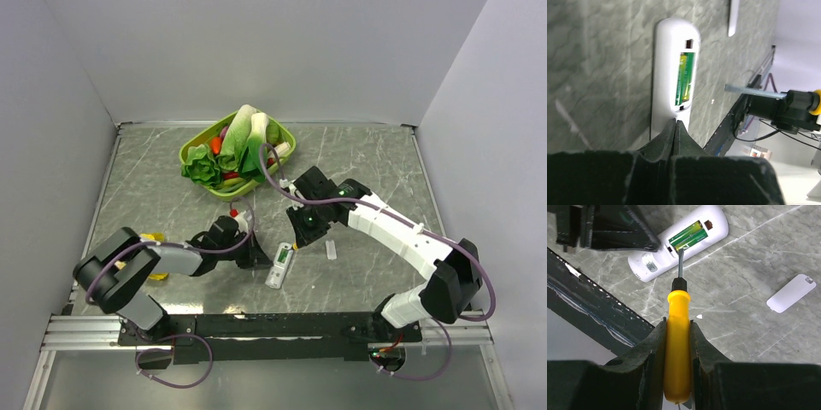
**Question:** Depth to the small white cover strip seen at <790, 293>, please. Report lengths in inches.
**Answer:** 9.9

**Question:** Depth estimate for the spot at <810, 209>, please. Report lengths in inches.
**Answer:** 8.1

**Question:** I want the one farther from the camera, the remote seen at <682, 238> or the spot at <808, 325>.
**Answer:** spot at <808, 325>

